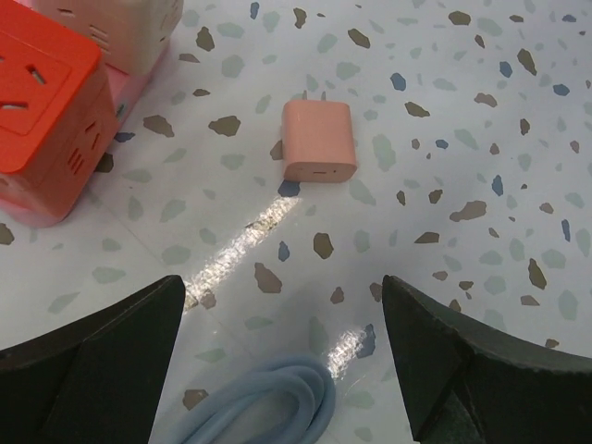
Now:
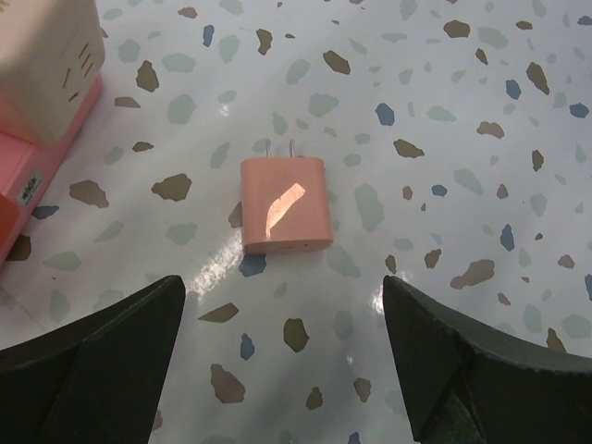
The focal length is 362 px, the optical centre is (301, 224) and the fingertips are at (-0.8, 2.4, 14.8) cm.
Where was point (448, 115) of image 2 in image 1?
[450, 85]
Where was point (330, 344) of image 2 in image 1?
[351, 255]
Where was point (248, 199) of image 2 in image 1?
[289, 131]
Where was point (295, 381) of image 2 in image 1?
[322, 281]
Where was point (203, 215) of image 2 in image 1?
[249, 149]
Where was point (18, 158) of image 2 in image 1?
[117, 84]
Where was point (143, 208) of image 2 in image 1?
[202, 140]
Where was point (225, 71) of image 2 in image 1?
[268, 39]
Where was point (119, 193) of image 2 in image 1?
[183, 127]
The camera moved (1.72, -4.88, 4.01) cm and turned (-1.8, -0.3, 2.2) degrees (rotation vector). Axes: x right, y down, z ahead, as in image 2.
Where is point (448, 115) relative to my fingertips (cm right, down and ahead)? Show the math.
Match in image 1: (450, 85)
Lens distortion: small
Without the rotation = (450, 85) rotated by (1.8, 0.3, -2.2) degrees = (448, 66)
Disparity in y = 66 - 115 = -49 px
Pixels from centre = 66 - 224 = -158 px
Depth = (focal length * move down - pixels from centre * move ahead) / disparity = (362 * (-4.88) - (-158) * 4.01) / (-49) = (-1766.56 - (-633.58)) / (-49) = -1132.98 / (-49) = 23.1 cm
Right of the camera = (x - centre x) * depth / focal length = (448 - 301) * 23.1 / 362 = 9.4 cm
Down from the camera = (y - centre y) * depth / focal length = (115 - 224) * 23.1 / 362 = -7.0 cm
From the fingertips = (right, down, depth) - fingertips = (9.4, -7.0, 23.1) - (-0.8, 2.4, 14.8) = (10.2, -9.4, 8.3) cm
Between the fingers? no
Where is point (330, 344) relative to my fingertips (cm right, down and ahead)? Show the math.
Match in image 1: (351, 255)
Lens distortion: small
Without the rotation = (351, 255) rotated by (1.8, 0.3, -2.2) degrees = (354, 242)
Disparity in y = 242 - 344 = -102 px
Pixels from centre = 242 - 224 = 18 px
Depth = (focal length * move down - pixels from centre * move ahead) / disparity = (362 * (-4.88) - 18 * 4.01) / (-102) = (-1766.56 - 72.18) / (-102) = -1838.74 / (-102) = 18.0 cm
Right of the camera = (x - centre x) * depth / focal length = (330 - 301) * 18.0 / 362 = 1.4 cm
Down from the camera = (y - centre y) * depth / focal length = (344 - 224) * 18.0 / 362 = 6.0 cm
From the fingertips = (right, down, depth) - fingertips = (1.4, 6.0, 18.0) - (-0.8, 2.4, 14.8) = (2.2, 3.6, 3.2) cm
Between the fingers? no
